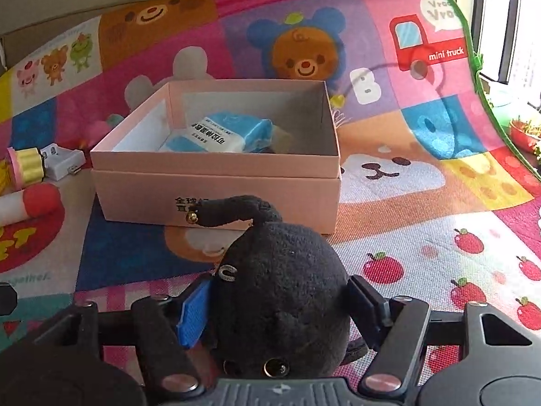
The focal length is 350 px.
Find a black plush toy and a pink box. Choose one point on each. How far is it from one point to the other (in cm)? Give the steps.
Black plush toy: at (279, 319), depth ~ 10.6 cm
Pink box: at (149, 185), depth ~ 25.3 cm
Offset in the image plane ~ 11.3 cm
Depth offset = 25.3 - 10.6 = 14.7 cm
Total distance = sqrt(offset in the image plane**2 + depth offset**2) = sqrt(11.3**2 + 14.7**2) = 18.5 cm
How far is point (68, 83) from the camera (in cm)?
44.6
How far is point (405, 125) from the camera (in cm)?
43.1
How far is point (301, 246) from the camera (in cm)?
12.1
